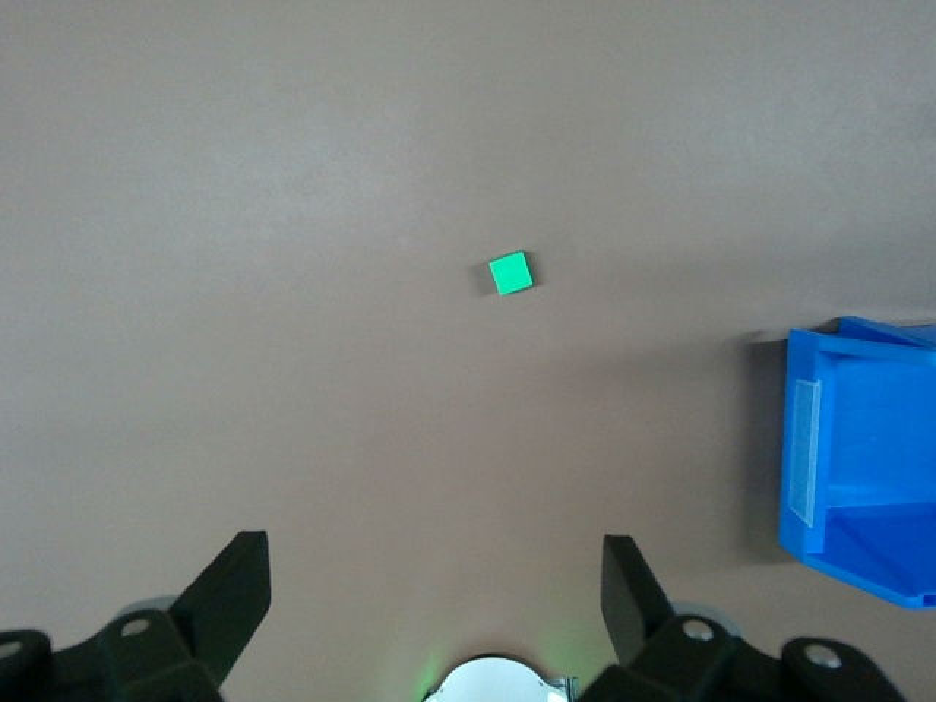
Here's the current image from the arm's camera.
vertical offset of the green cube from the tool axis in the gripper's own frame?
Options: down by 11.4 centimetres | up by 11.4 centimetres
up by 11.4 centimetres
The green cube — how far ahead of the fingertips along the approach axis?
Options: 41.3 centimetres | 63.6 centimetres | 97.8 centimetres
41.3 centimetres
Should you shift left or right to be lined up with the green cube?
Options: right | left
right
